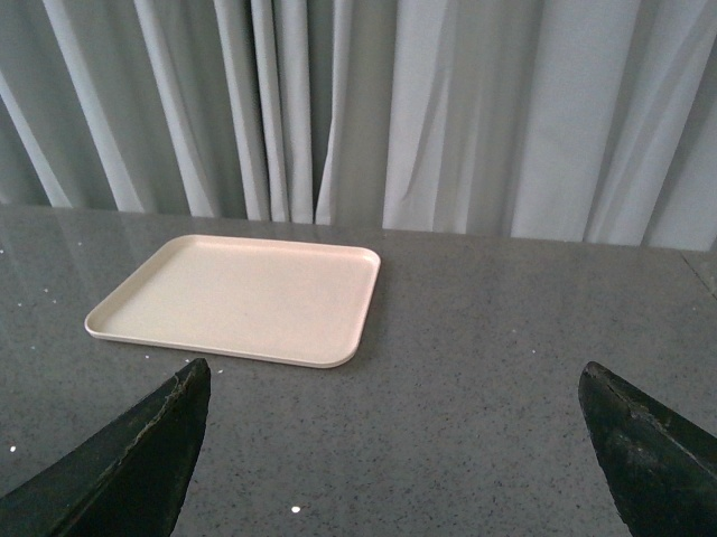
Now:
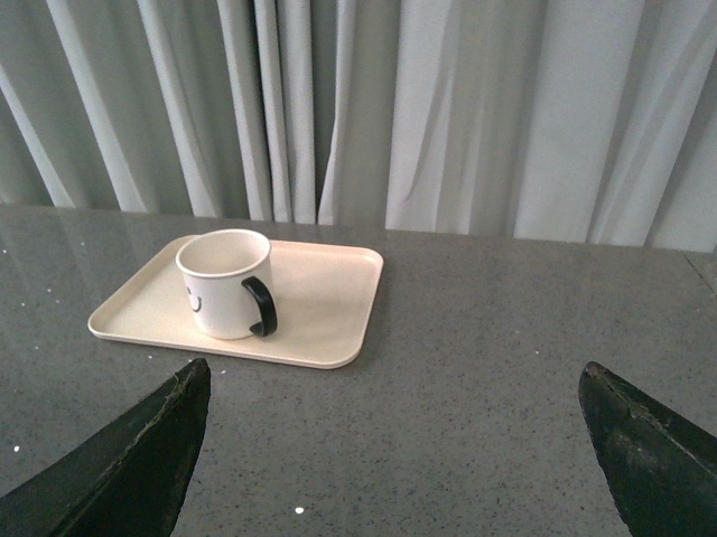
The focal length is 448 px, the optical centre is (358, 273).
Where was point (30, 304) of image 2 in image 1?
[27, 305]
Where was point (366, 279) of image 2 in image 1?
[363, 278]
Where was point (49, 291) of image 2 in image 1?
[46, 291]
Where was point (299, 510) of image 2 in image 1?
[296, 509]
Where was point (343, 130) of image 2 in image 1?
[340, 130]
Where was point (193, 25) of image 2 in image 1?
[190, 25]
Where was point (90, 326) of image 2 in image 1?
[86, 326]
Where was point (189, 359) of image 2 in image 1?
[187, 359]
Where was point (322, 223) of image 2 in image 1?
[319, 222]
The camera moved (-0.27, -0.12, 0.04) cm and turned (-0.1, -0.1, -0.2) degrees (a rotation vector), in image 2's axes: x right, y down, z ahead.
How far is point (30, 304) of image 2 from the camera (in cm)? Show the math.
In image 1: (27, 305)
Lens distortion: small
With the camera's turn undone = (27, 305) rotated by (0.1, 0.1, 0.2) degrees = (28, 303)
Shift in x = 28 - 30 = -2 px, too small to triangulate
Estimated depth ≈ 53.6 cm
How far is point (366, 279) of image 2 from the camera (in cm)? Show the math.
In image 1: (363, 278)
Lens distortion: small
With the camera's turn undone = (363, 278) rotated by (0.1, 0.1, 0.2) degrees = (364, 277)
Shift in x = 364 - 366 = -2 px, too small to triangulate
Estimated depth ≈ 57.0 cm
